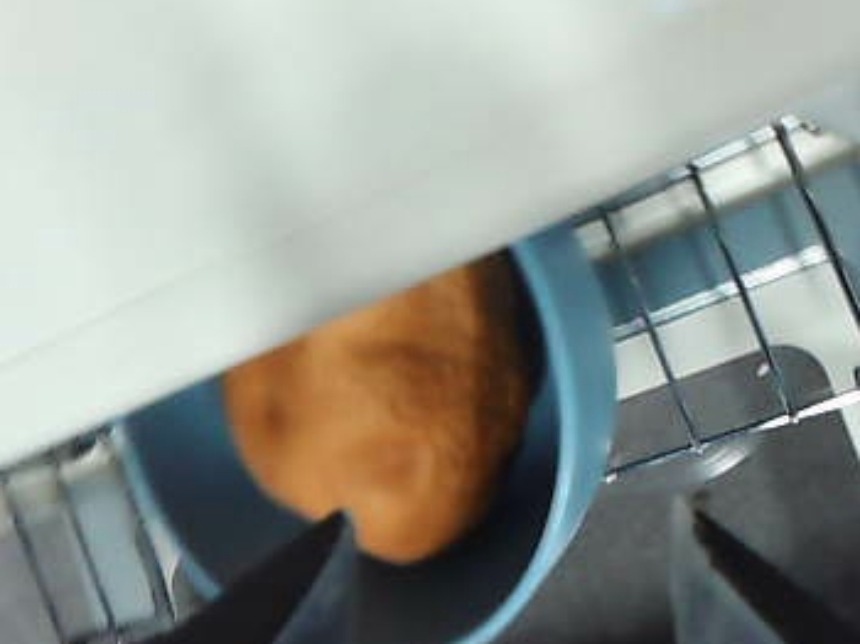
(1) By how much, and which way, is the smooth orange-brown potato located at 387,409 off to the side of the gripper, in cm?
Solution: Approximately 2.8 cm to the left.
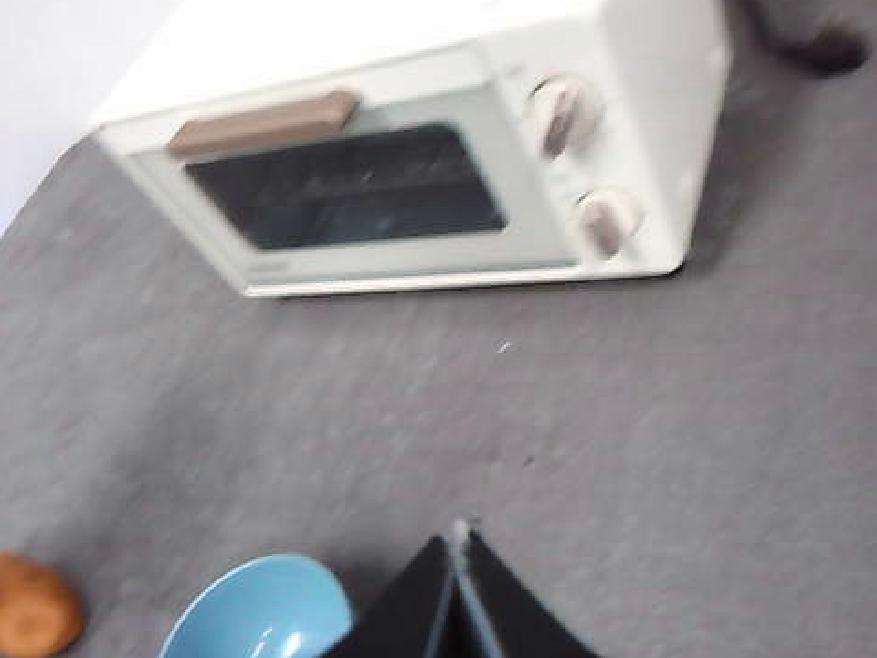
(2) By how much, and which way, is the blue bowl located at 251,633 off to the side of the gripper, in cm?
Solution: Approximately 12.0 cm to the left.
